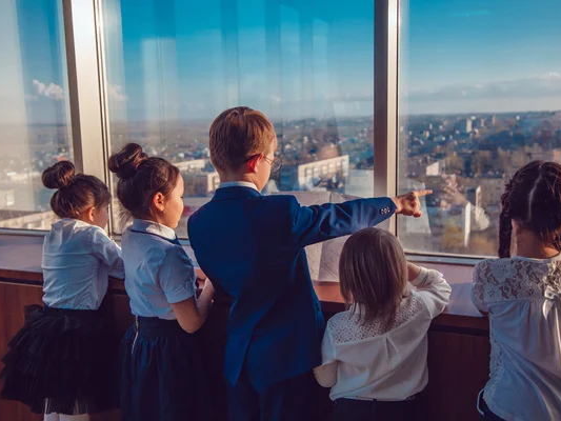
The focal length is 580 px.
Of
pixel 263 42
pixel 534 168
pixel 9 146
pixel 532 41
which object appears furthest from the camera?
pixel 9 146

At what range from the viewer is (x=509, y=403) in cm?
135

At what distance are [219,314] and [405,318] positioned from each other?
62cm

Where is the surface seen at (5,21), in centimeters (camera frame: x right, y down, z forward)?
(-134, -92, 283)

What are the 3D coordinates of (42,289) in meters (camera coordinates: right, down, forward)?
(-0.86, 0.29, 2.09)

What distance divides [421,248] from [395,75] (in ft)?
2.02

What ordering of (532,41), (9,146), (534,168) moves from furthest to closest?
(9,146) > (532,41) > (534,168)

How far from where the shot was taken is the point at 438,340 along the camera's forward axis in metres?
1.57

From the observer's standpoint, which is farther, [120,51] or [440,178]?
[120,51]

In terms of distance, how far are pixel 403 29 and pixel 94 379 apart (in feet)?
5.18

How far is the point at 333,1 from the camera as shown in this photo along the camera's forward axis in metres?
2.10

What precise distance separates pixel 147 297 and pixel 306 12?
1189 mm

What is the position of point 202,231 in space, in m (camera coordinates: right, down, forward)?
(-0.20, 0.05, 1.47)

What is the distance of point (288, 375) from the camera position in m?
1.46

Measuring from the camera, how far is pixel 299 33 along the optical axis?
217 cm

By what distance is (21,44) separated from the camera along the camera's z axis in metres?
2.78

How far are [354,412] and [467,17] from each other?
1.29 metres

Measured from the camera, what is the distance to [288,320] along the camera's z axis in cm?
147

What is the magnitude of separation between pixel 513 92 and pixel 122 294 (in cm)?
145

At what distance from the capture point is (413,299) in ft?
4.84

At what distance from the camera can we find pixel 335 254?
187cm

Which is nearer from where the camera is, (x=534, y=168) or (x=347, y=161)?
(x=534, y=168)
